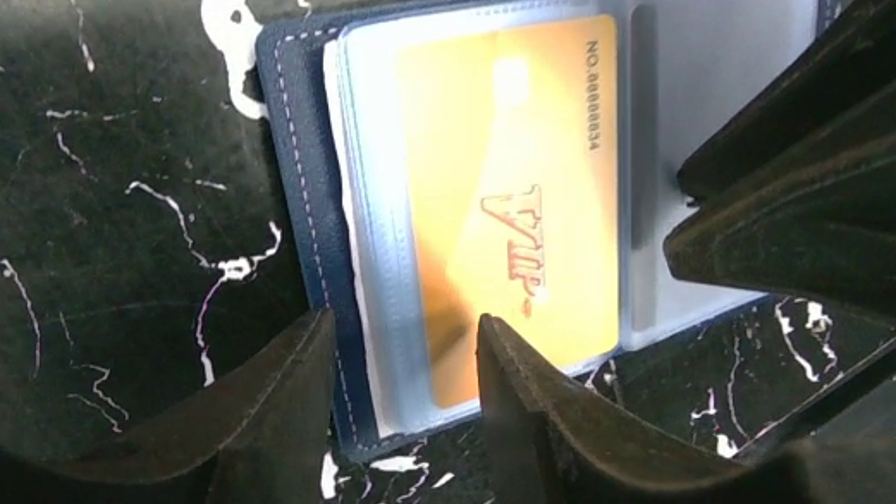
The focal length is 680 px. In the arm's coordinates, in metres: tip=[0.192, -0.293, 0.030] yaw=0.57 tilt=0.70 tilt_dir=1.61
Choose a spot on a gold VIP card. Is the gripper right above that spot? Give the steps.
Gold VIP card: at (506, 109)
Spot straight below the gripper: (394, 321)
Error right in the picture ≈ 0.024 m
Error up in the picture ≈ 0.047 m
Picture right, in the arm's axes = (cos(yaw), sin(yaw)) = (cos(0.57), sin(0.57)) = (0.842, 0.540)
Picture up, in the arm's axes = (-sin(yaw), cos(yaw)) = (-0.540, 0.842)
Move = error right · picture right + error up · picture up = 0.024 · (0.842, 0.540) + 0.047 · (-0.540, 0.842) = (-0.005, 0.053) m
Target = tip + move = (0.192, -0.293) + (-0.005, 0.053) = (0.187, -0.240) m
Distance to move = √((-0.005)² + 0.053²) = 0.053 m
Lined up (within 0.02 m)? 0.053 ≥ 0.02, so no
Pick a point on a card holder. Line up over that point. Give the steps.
Card holder: at (709, 28)
Spot straight below the gripper: (394, 321)
Error right in the picture ≈ 0.083 m
Error up in the picture ≈ 0.065 m
Picture right, in the arm's axes = (cos(yaw), sin(yaw)) = (cos(0.57), sin(0.57)) = (0.842, 0.540)
Picture up, in the arm's axes = (-sin(yaw), cos(yaw)) = (-0.540, 0.842)
Move = error right · picture right + error up · picture up = 0.083 · (0.842, 0.540) + 0.065 · (-0.540, 0.842) = (0.035, 0.100) m
Target = tip + move = (0.192, -0.293) + (0.035, 0.100) = (0.227, -0.193) m
Distance to move = √(0.035² + 0.100²) = 0.106 m
Lined up before the move (within 0.02 m)? 0.106 ≥ 0.02, so no
